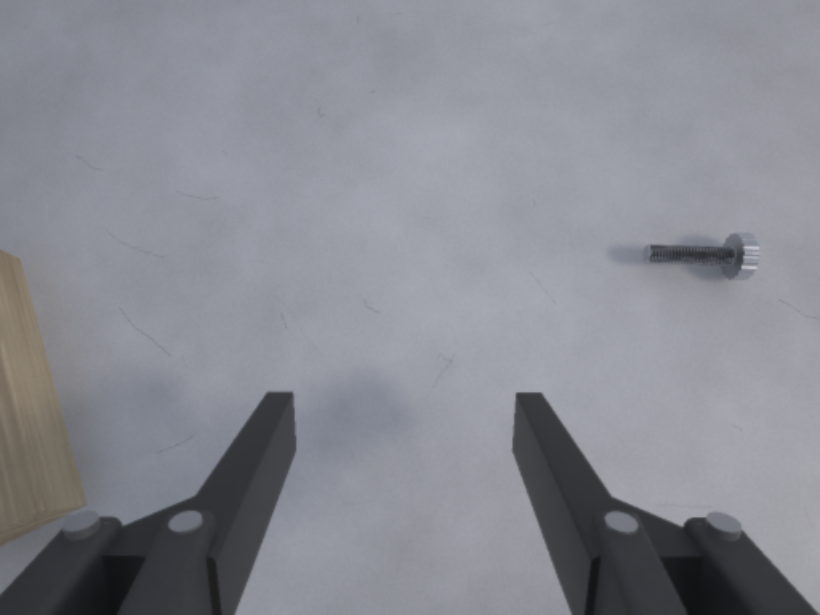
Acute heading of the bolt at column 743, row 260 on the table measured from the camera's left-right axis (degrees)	4
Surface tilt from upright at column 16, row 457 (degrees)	90
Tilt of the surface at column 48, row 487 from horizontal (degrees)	90
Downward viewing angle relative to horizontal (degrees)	74
